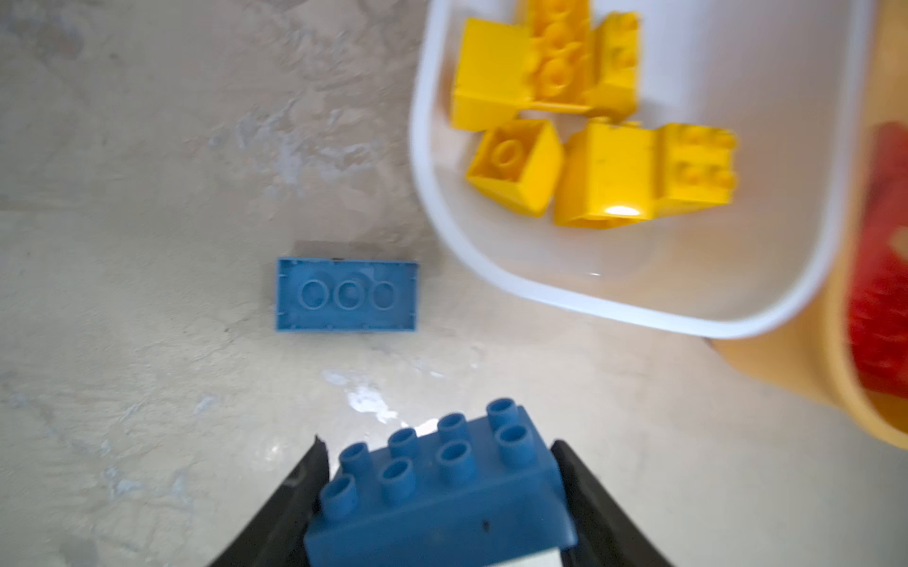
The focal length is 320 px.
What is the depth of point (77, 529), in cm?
14.1
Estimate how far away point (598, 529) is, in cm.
6.4
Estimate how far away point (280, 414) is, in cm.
15.2
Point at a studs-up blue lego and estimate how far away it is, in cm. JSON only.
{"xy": [452, 499], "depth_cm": 7.4}
